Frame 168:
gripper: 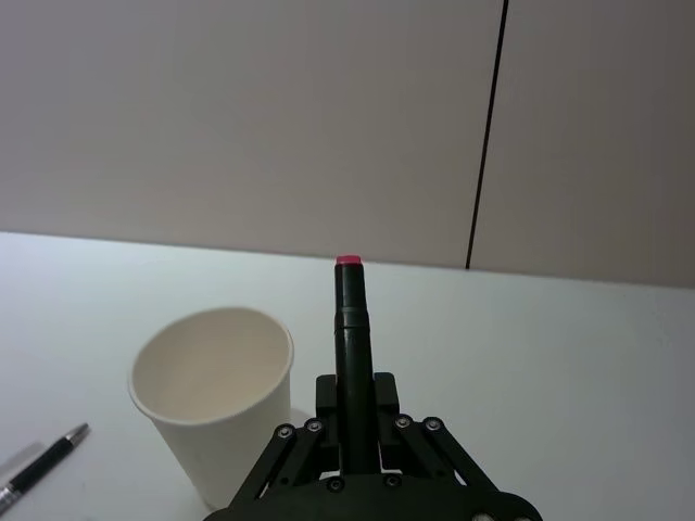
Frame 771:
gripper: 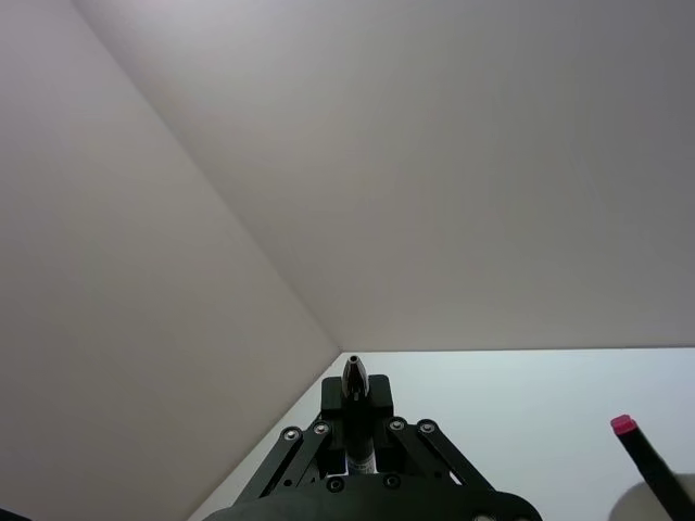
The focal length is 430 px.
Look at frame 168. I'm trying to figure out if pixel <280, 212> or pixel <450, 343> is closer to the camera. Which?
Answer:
pixel <450, 343>
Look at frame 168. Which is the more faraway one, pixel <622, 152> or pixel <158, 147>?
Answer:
pixel <158, 147>
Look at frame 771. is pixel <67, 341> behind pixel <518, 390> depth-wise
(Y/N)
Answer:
Y
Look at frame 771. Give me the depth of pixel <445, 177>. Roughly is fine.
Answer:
53 cm
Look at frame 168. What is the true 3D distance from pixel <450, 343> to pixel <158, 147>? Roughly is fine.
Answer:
39 cm
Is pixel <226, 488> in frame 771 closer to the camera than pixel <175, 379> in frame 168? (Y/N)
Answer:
N
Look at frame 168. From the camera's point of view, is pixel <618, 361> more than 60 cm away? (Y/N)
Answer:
N
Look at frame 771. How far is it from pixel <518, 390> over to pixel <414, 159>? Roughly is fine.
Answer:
33 cm
